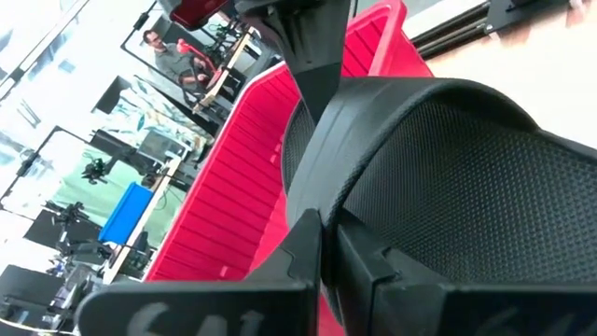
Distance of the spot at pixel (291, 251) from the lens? About 7.2cm from the camera.
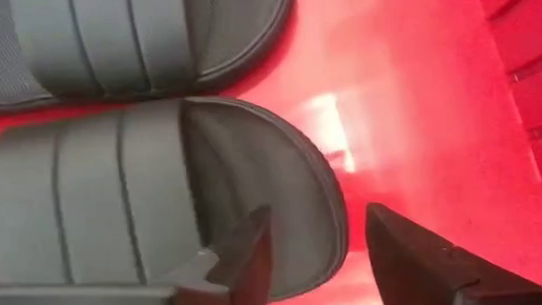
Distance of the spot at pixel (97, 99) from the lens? About 17.3cm from the camera.
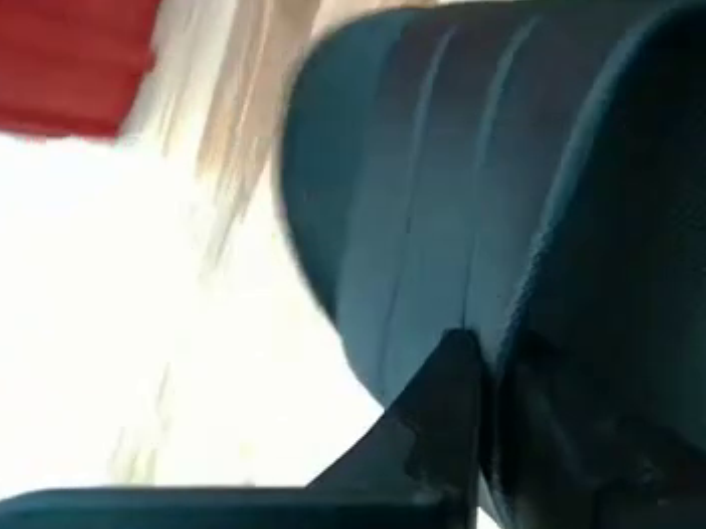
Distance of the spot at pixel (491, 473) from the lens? About 9.1cm from the camera.
